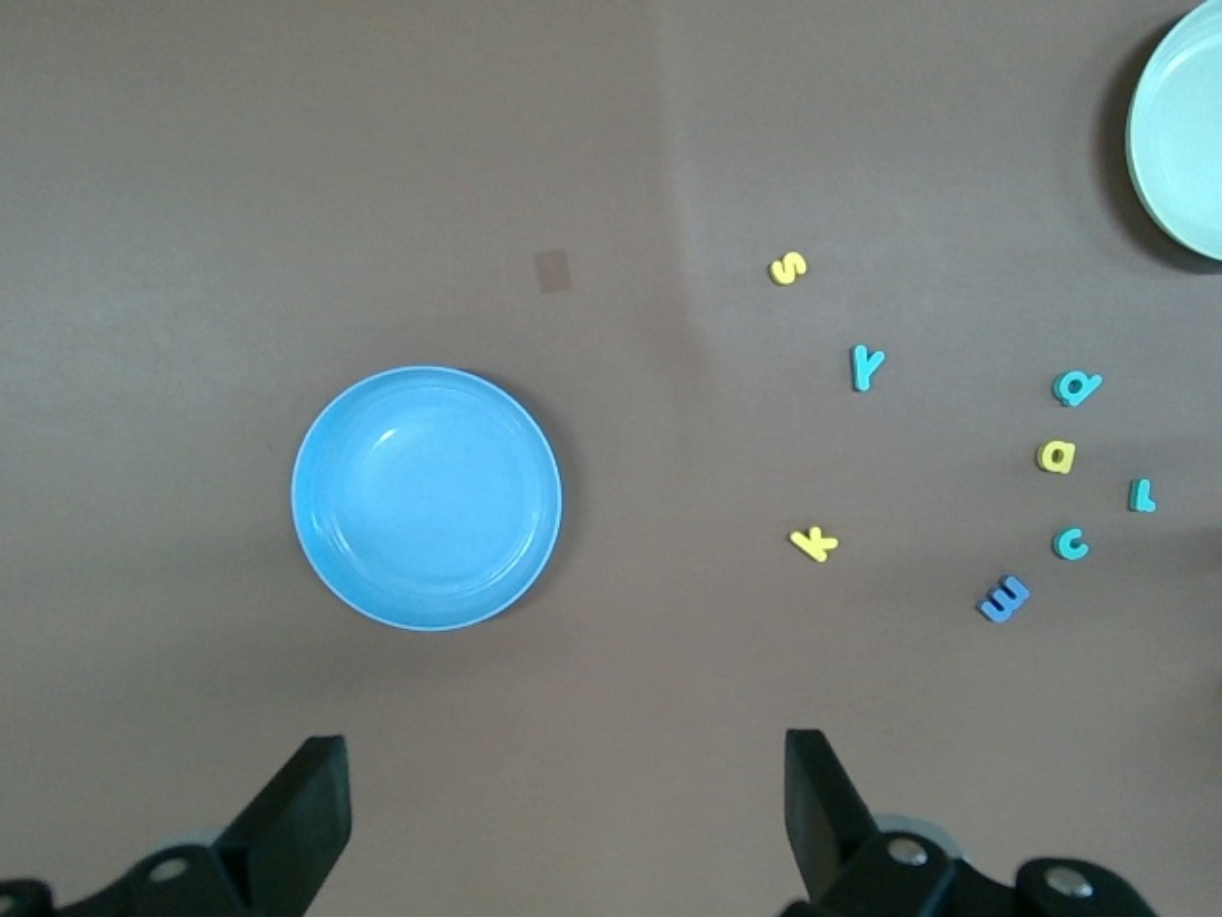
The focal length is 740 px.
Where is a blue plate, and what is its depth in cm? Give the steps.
Location: (426, 476)
Endpoints: (293, 498), (560, 498)
Size in pixels = 560 − 293 = 267 px
True size ≈ 19.6 cm
Depth = focal length × true size / size in pixels = 740 × 19.6 / 267 = 54.3 cm
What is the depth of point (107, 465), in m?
0.561
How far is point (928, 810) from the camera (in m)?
0.612
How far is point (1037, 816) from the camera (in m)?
0.615
